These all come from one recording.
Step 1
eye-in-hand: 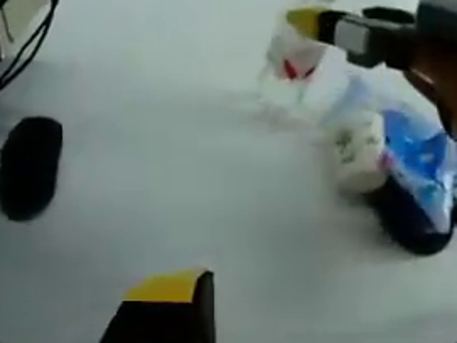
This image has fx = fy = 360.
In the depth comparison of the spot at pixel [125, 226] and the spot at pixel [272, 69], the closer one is the spot at pixel [125, 226].
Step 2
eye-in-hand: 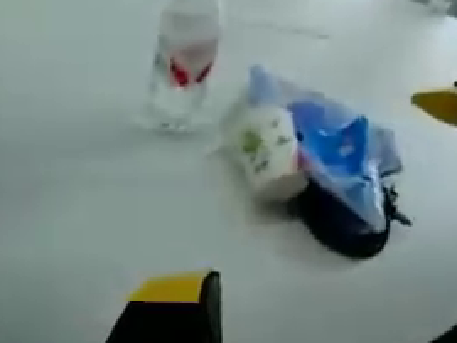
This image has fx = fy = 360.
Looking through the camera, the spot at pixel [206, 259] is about 29.8 centimetres away.
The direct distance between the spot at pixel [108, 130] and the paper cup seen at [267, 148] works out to 17.0 centimetres.
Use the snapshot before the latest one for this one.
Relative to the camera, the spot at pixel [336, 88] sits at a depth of 49.5 centimetres.
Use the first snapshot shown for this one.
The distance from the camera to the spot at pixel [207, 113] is 41.3 centimetres.
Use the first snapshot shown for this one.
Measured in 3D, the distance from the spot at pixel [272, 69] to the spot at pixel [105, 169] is 20.8 centimetres.
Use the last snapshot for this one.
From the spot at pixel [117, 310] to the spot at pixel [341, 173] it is 23.3 centimetres.
